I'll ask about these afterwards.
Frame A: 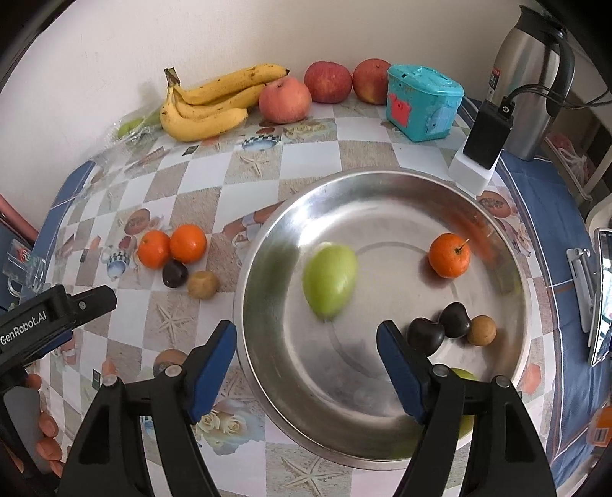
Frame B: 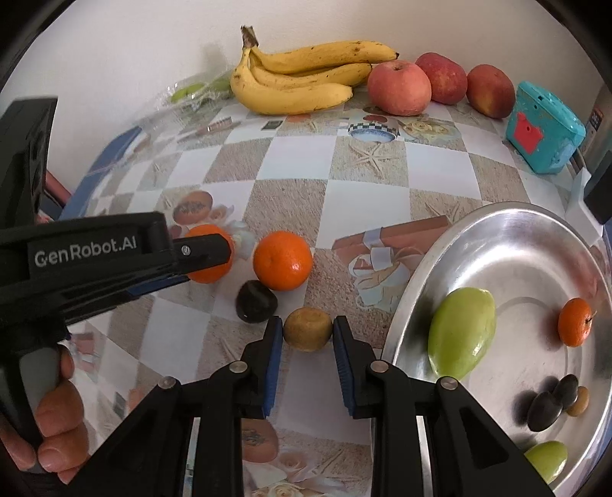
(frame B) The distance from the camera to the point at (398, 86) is 17.0 cm.
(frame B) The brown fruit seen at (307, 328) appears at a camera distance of 12.0 cm.
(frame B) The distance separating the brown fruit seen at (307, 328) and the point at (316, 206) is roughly 9.6 cm.
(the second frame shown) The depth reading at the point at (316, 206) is 17.6 cm.
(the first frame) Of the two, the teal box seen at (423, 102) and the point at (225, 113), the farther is the point at (225, 113).
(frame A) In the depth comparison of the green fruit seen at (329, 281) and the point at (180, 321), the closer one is the green fruit seen at (329, 281).
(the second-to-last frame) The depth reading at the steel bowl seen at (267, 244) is 17.5 cm.
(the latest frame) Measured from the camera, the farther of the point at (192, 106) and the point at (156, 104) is the point at (156, 104).
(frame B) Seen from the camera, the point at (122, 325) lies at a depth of 17.2 cm.
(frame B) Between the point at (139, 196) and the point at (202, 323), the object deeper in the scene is the point at (139, 196).
